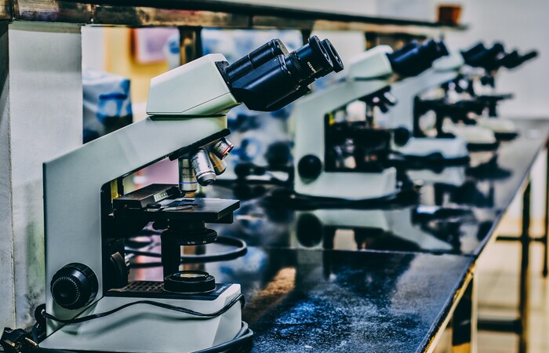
Depth reading at the point at column 203, row 109?
Answer:
Roughly 1.43 metres
need distance the black eyepiece tube at column 278, row 74 to the microscope stage at column 171, row 205
Answer:
Roughly 0.22 metres
Distance of the black eyepiece tube at column 278, row 74 from the lens?
Answer:
Roughly 1.41 metres
Along the viewing direction, how far away is the microscope stage at column 171, row 205?
Answer:
Roughly 1.47 metres
